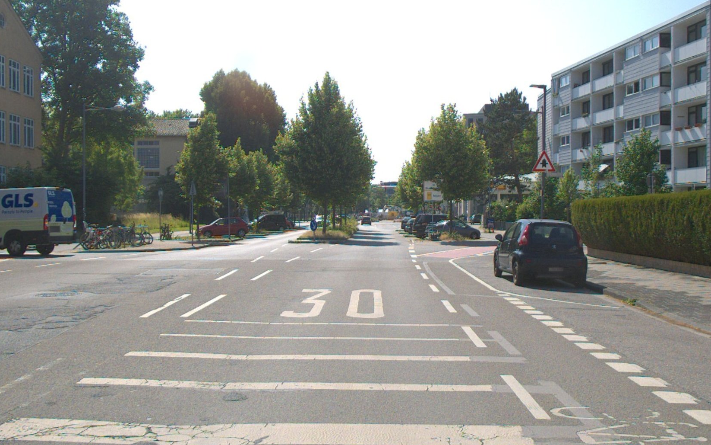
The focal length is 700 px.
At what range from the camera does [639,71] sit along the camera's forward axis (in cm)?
5199

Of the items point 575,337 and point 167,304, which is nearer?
point 575,337

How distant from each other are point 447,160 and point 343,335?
111 feet

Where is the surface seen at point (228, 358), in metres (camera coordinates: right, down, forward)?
(-1.37, 1.39, 7.57)

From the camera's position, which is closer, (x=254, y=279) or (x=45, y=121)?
(x=254, y=279)

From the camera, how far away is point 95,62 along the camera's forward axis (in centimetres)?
5369

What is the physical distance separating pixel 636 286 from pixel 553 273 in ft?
5.83

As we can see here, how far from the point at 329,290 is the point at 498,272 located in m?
5.69

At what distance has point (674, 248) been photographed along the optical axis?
17655mm

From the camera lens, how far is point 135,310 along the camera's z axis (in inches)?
437

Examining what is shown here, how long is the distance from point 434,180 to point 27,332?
117 feet

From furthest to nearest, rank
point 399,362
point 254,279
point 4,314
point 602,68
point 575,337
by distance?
point 602,68
point 254,279
point 4,314
point 575,337
point 399,362

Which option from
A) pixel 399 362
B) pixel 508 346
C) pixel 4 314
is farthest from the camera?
pixel 4 314

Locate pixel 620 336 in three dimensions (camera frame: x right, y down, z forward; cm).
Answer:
(344, 141, 898)

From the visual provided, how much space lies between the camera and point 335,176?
4220 centimetres

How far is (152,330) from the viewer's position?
9318 mm

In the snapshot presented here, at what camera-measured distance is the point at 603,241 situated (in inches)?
906

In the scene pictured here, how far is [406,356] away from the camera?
763 cm

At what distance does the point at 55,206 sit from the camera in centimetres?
2706

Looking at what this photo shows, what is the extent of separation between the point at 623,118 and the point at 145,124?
38.1 m

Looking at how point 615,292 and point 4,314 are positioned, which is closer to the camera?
point 4,314

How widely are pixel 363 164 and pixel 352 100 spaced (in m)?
4.28

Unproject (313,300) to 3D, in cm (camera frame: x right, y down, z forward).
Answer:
(-76, 133, 1260)
